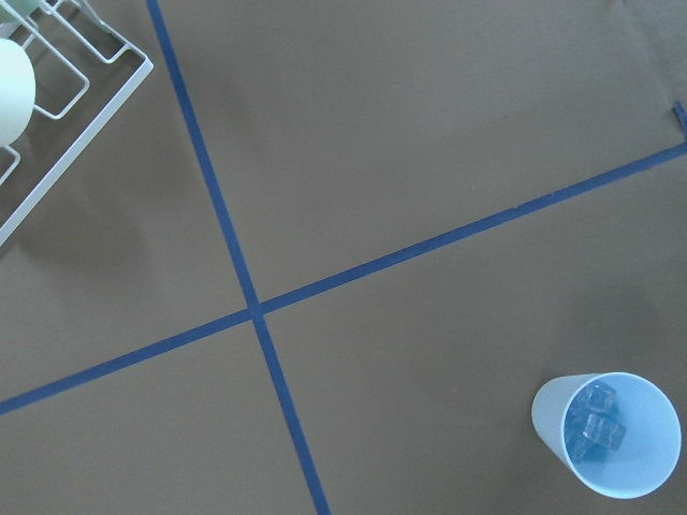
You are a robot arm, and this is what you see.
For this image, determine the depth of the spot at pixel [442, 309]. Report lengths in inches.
about 16.4 inches
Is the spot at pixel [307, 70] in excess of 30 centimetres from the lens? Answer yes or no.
yes
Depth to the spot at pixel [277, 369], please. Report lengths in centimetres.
about 40.2 centimetres
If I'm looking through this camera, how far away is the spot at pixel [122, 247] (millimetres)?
about 417 millimetres
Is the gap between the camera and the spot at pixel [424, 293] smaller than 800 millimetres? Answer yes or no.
yes
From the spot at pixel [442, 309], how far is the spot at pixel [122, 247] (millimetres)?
about 272 millimetres
